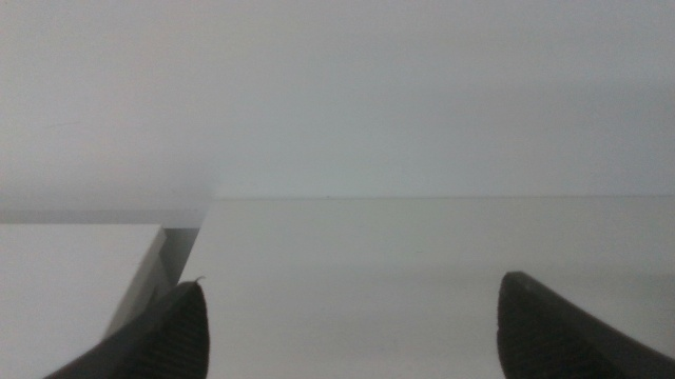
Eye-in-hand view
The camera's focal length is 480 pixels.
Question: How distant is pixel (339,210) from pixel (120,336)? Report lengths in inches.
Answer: ~24.2 inches.

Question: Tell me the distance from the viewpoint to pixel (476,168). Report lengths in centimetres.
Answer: ~69.5 centimetres.

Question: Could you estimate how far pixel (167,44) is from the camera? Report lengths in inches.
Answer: ~23.7 inches.

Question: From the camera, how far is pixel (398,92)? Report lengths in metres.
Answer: ~0.631 metres.

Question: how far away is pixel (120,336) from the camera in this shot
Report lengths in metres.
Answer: ~0.091 metres.

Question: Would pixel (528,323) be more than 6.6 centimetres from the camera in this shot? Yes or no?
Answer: Yes.

